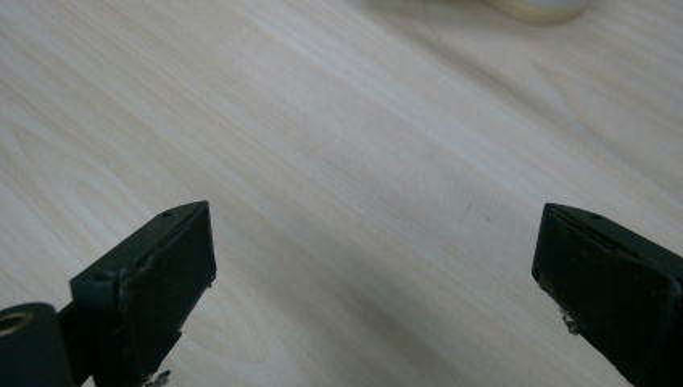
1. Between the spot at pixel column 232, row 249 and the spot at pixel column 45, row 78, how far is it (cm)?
15.1 centimeters
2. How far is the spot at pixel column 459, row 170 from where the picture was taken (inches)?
6.9 inches
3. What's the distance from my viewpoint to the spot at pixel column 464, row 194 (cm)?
17.2 centimeters
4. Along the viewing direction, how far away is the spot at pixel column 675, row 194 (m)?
0.170 meters
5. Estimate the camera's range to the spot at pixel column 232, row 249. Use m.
0.168 meters
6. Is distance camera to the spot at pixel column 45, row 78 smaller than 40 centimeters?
yes
